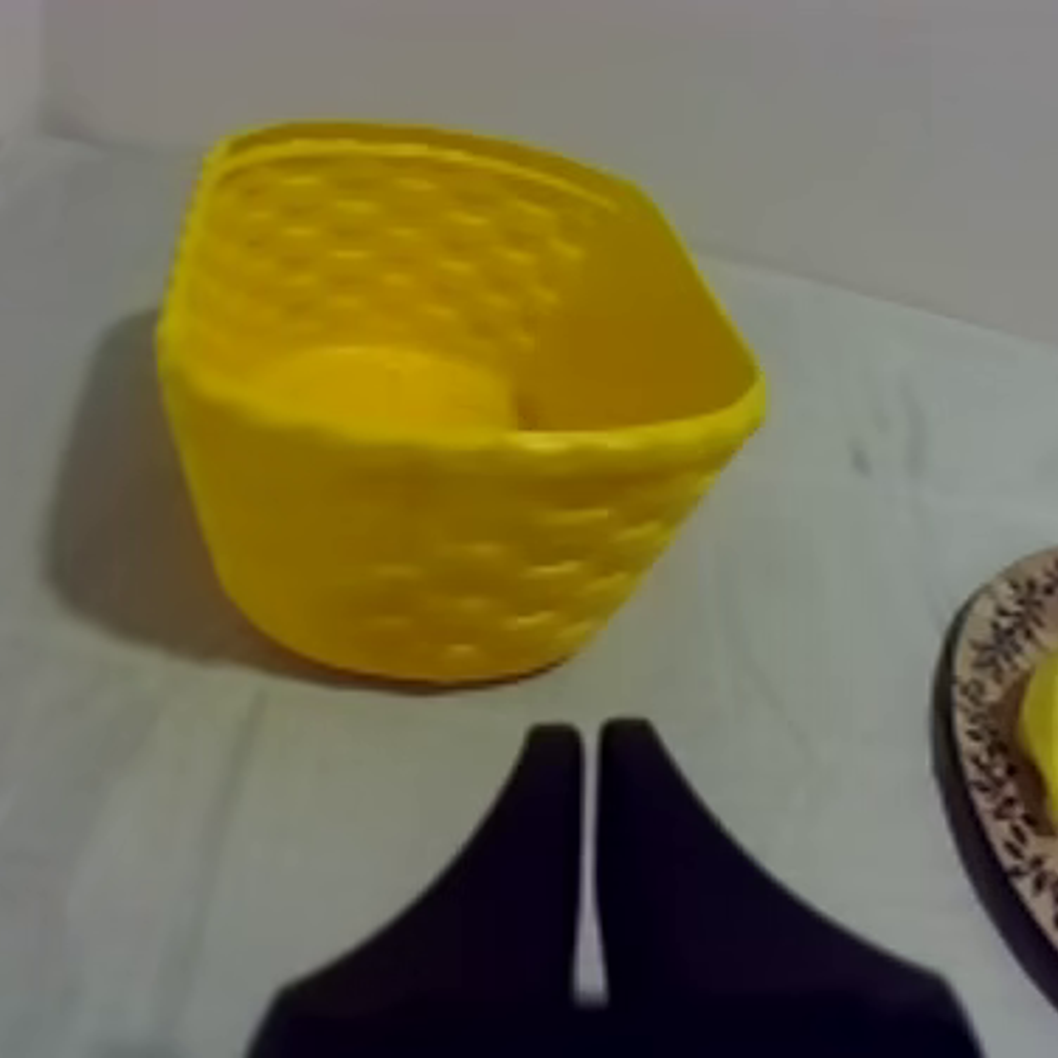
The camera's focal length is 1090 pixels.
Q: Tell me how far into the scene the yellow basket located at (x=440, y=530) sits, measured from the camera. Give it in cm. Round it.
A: 31 cm
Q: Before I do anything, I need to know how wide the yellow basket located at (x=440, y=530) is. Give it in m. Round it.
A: 0.17 m
